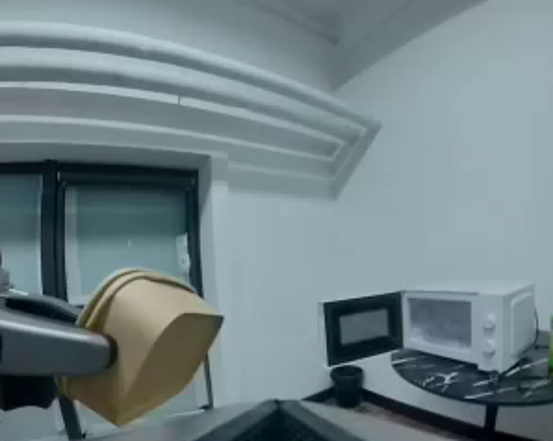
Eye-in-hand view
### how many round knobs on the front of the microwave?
two knobs

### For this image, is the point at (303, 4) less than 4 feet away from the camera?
No

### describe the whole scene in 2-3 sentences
A grey gripper on the left holds a tan, cardboard-like container in front of a dark-framed window, with thick pale pipes running along the wall above. On the right, a white microwave with its door open sits on a dark marble-patterned table. A small black bin stands on the floor near the table.

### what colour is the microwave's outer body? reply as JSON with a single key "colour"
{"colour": "white"}

